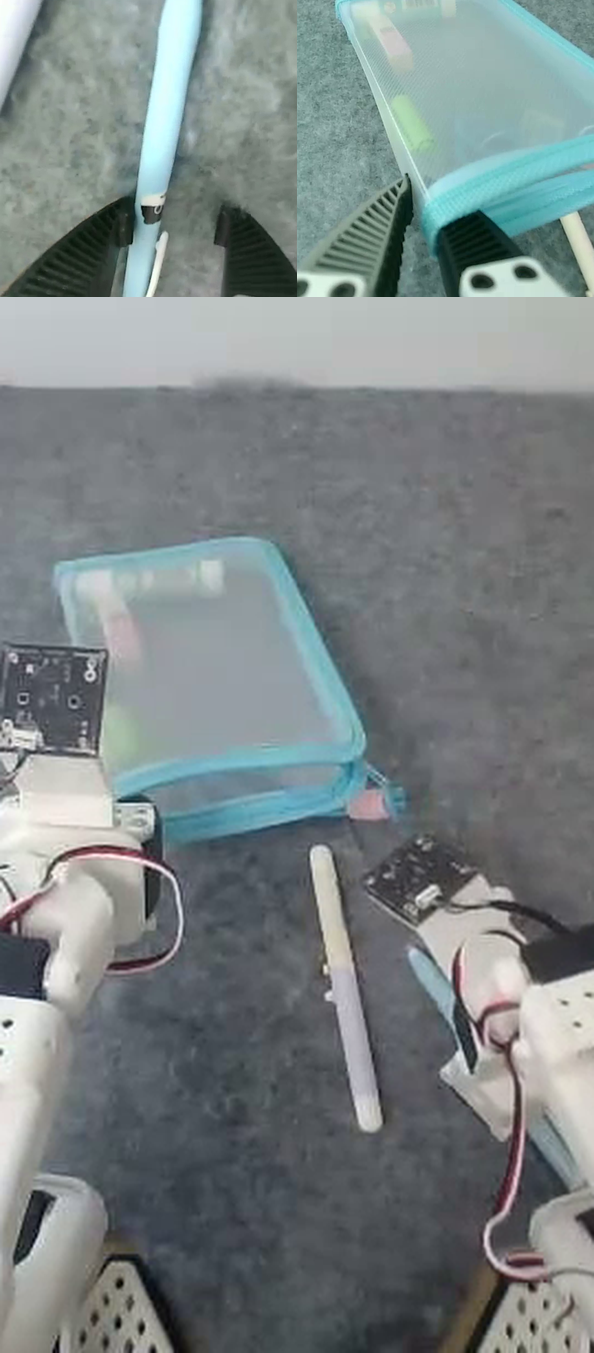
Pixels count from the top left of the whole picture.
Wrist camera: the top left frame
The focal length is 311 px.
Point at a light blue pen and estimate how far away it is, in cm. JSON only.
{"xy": [169, 111], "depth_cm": 9.6}
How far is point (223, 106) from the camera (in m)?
0.10
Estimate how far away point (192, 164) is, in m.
0.11
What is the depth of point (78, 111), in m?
0.10
